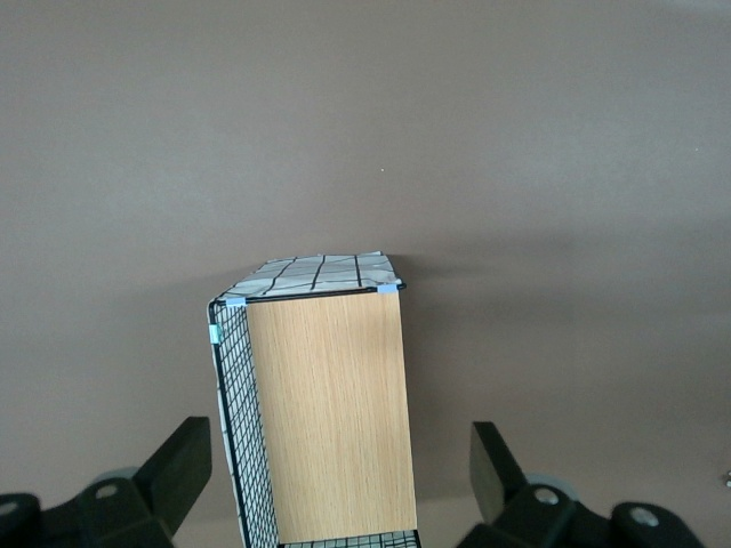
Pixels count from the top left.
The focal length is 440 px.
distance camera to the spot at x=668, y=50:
20.9in
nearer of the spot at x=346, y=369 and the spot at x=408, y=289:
the spot at x=346, y=369
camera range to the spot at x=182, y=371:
22.5in
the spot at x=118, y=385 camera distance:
22.5in
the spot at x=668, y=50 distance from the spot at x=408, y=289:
16.7in
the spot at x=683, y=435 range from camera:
24.0in
